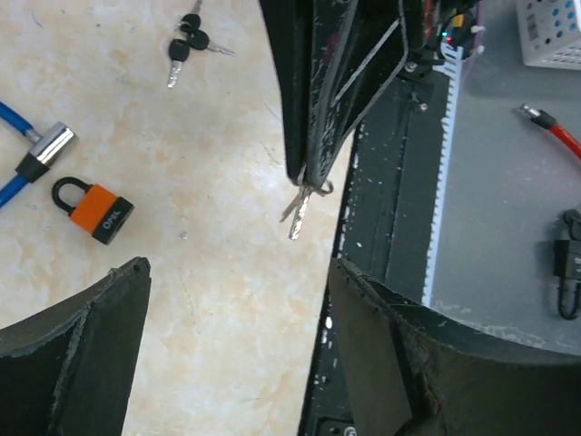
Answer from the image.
- Going by the photo, to move the thin metal key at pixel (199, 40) to where the lock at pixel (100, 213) is, would you go right or left?
= left
- which way does the lock move in the image to get to the thin metal key, up or down?
= up
